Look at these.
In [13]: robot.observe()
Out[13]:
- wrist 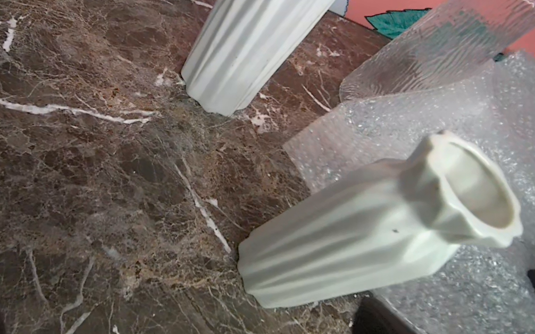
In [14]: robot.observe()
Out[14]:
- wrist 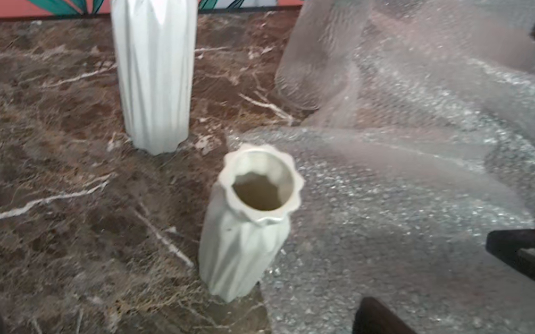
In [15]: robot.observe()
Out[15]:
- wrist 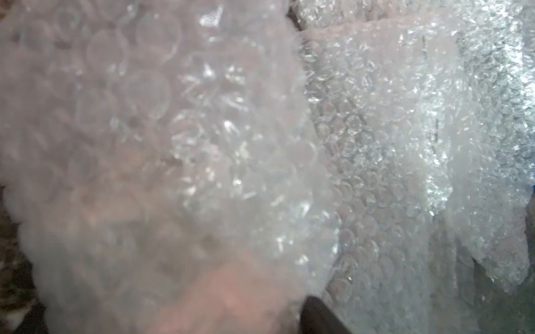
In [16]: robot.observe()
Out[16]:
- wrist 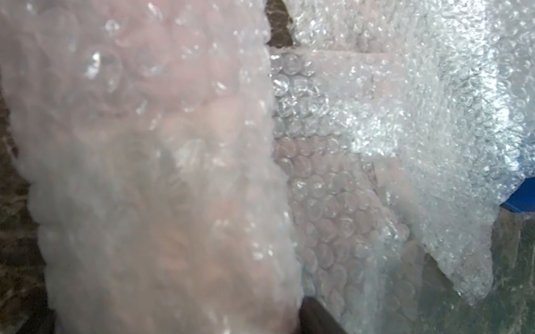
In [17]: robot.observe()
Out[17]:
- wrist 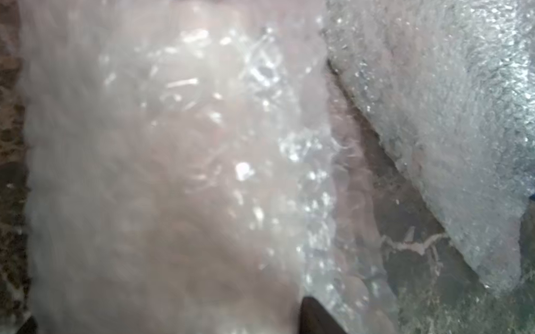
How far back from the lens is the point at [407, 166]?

25.3 centimetres

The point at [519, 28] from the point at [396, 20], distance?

11.3 centimetres

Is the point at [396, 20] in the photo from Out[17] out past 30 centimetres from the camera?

no

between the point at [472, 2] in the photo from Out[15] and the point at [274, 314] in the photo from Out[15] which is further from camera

the point at [472, 2] in the photo from Out[15]

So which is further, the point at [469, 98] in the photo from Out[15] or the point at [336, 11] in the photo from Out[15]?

the point at [469, 98] in the photo from Out[15]

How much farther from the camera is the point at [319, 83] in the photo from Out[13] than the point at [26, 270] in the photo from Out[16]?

38.2 centimetres

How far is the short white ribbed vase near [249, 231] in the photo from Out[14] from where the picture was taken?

24.1 centimetres

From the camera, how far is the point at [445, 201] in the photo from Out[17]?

28.1 centimetres

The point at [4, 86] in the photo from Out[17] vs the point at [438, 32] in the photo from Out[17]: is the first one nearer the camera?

yes

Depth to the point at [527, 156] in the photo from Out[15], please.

33.0 centimetres

